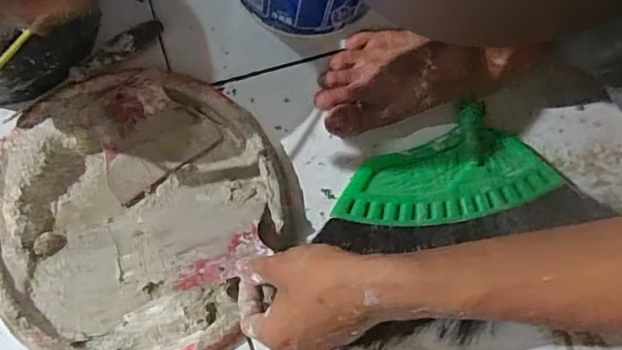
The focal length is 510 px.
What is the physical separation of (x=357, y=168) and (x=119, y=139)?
248 millimetres

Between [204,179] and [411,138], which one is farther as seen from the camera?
[411,138]

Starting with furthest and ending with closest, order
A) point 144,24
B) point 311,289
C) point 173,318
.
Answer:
point 144,24
point 173,318
point 311,289

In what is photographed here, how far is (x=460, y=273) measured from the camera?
0.348 meters

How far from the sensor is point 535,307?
1.096 ft

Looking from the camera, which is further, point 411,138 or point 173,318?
point 411,138

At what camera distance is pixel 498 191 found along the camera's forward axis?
1.826 feet

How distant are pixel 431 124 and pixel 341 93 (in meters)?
0.103

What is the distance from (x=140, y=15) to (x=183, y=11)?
50 millimetres

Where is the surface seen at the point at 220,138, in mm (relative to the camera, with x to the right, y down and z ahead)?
(-96, -38, 529)

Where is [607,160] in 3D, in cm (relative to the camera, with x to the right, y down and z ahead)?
(31.5, -1.6, 60.5)

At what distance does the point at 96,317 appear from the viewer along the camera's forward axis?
1.544 feet

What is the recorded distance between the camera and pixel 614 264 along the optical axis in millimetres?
328

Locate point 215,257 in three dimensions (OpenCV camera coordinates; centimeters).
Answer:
(-8.8, 7.5, 46.0)

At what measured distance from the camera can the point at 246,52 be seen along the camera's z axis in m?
0.574

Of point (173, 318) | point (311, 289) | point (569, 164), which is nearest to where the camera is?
point (311, 289)

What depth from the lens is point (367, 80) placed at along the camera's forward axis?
55.7cm

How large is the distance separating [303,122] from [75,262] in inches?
10.86

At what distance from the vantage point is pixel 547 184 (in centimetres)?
56.4

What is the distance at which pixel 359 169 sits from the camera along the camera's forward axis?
54.0 cm

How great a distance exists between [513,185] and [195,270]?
33.4 centimetres

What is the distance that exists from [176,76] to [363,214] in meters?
0.246
